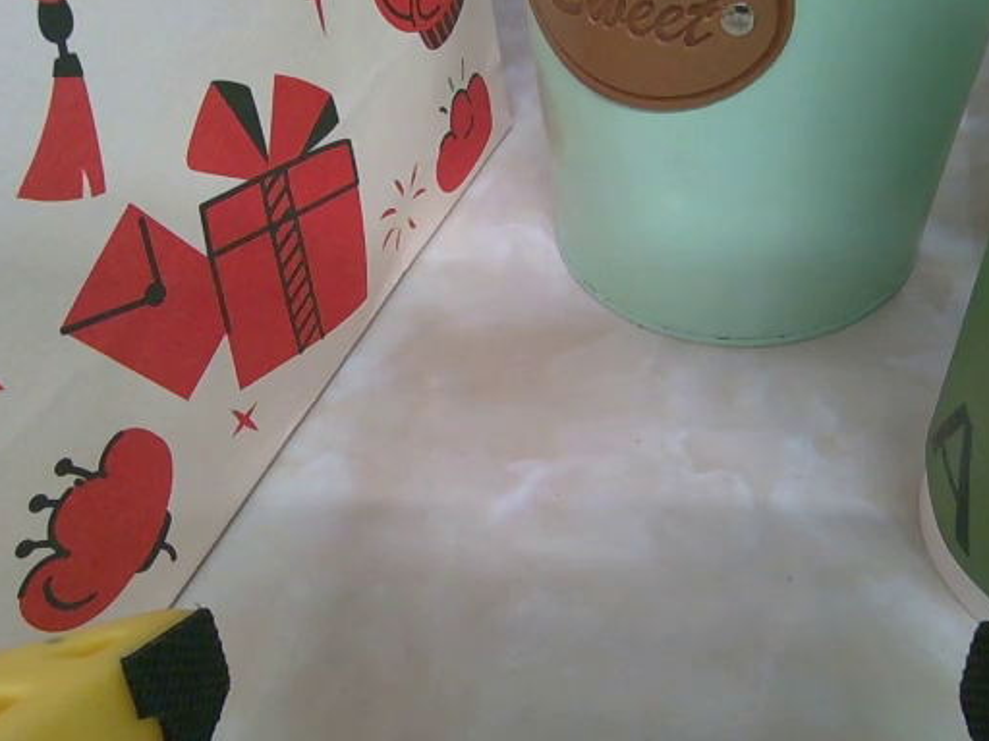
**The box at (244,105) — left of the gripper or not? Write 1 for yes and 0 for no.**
1

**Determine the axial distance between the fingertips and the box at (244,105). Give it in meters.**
0.085

